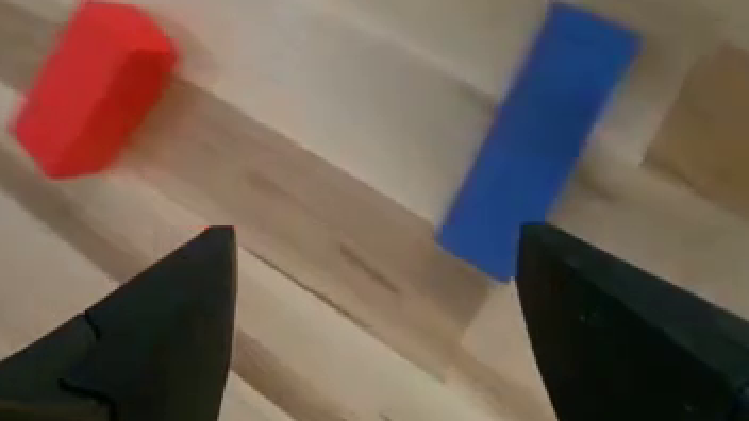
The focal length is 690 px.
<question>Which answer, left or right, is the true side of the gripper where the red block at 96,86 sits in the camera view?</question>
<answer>left</answer>
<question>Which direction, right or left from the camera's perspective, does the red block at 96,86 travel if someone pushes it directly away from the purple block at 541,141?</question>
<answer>left</answer>
